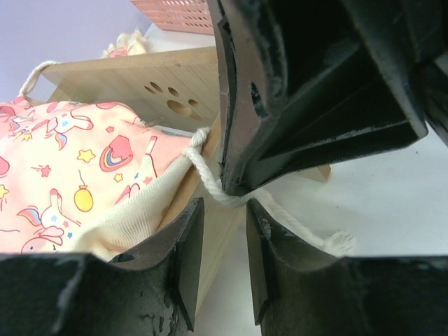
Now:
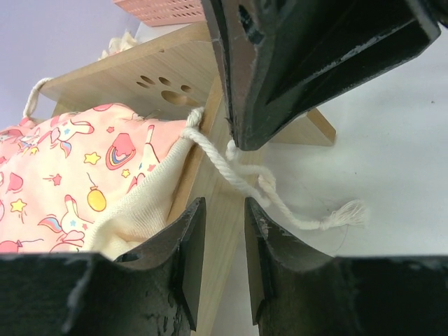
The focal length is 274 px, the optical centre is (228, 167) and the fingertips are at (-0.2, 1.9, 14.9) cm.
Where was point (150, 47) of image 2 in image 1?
[167, 58]
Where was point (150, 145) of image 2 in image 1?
[150, 156]
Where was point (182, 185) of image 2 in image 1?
[175, 202]
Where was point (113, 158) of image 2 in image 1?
[108, 159]
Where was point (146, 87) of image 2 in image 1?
[153, 92]
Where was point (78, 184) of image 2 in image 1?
[67, 180]
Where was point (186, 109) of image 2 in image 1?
[189, 120]
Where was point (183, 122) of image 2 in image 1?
[188, 139]
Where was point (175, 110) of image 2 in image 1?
[177, 119]
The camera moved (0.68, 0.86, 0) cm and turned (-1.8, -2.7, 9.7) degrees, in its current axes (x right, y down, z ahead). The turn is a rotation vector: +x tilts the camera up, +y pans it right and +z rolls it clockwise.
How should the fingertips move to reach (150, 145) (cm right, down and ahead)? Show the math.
Match in image 1: (150, 156)
Lens distortion: small
Without the rotation = (150, 156) rotated by (1.8, 2.7, -9.7) degrees = (162, 160)
Parallax in y = 160 - 145 = 15 px
Pixels from centre = 160 - 167 = -7 px
Depth = (focal length · move down - pixels from centre · move ahead) / parallax = (274 · 0.86 - (-7) · 0) / 15 = (235.64 - 0) / 15 = 235.64 / 15 = 15.7 cm
Right of the camera = (x - centre x) · depth / focal length = (150 - 228) · 15.7 / 274 = -4.5 cm
Down from the camera = (y - centre y) · depth / focal length = (145 - 167) · 15.7 / 274 = -1.3 cm
From the fingertips = (right, down, depth) - fingertips = (-4.5, -1.3, 15.7) - (-0.2, 1.9, 14.9) = (-4.3, -3.2, 0.8) cm
Would closing now pinch that exact spot? no
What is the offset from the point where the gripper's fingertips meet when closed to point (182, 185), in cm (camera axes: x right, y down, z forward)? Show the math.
Match in image 1: (175, 202)
Lens distortion: small
Without the rotation = (175, 202) rotated by (1.8, 2.7, -9.7) degrees = (194, 200)
Parallax in y = 200 - 185 = 15 px
Pixels from centre = 200 - 167 = 33 px
Depth = (focal length · move down - pixels from centre · move ahead) / parallax = (274 · 0.86 - 33 · 0) / 15 = (235.64 - 0) / 15 = 235.64 / 15 = 15.7 cm
Right of the camera = (x - centre x) · depth / focal length = (182 - 228) · 15.7 / 274 = -2.6 cm
Down from the camera = (y - centre y) · depth / focal length = (185 - 167) · 15.7 / 274 = 1.0 cm
From the fingertips = (right, down, depth) - fingertips = (-2.6, 1.0, 15.7) - (-0.2, 1.9, 14.9) = (-2.4, -0.9, 0.8) cm
Would closing now pinch that exact spot? maybe
